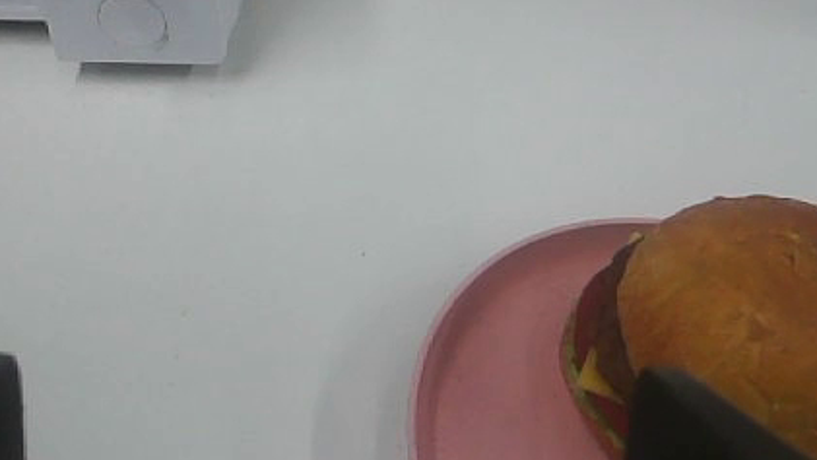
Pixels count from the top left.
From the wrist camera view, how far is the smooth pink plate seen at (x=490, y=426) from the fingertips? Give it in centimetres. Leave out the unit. 26.4
